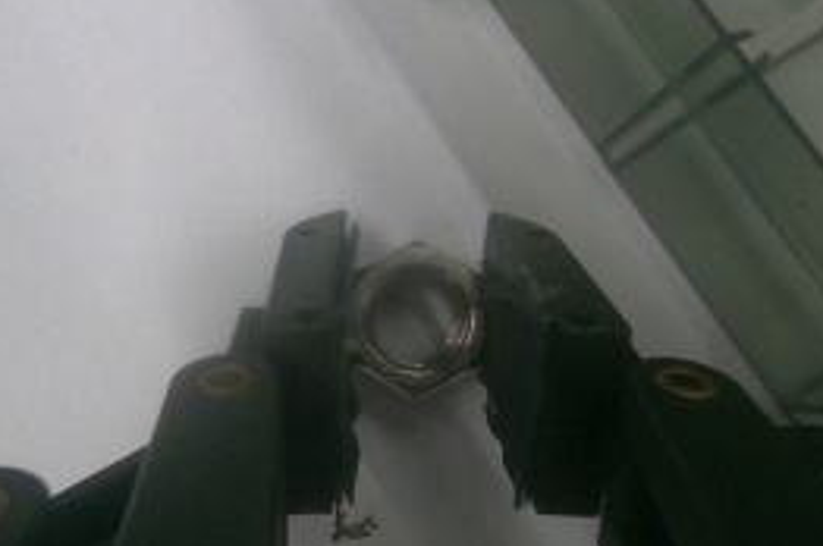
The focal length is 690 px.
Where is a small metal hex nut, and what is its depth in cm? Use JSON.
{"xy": [416, 305], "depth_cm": 9.3}
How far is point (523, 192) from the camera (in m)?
0.11
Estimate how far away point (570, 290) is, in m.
0.08
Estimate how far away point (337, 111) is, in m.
0.12
